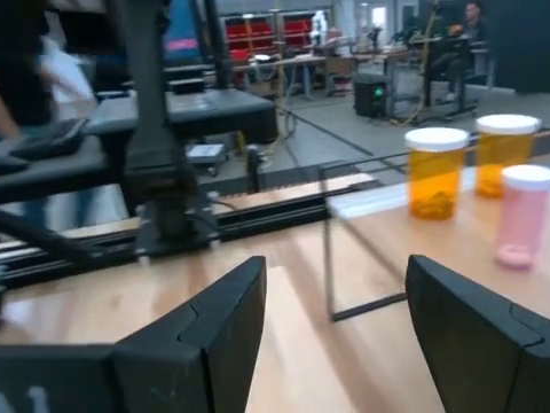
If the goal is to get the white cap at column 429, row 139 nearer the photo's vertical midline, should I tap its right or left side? Right.
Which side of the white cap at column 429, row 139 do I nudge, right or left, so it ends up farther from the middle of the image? Left.
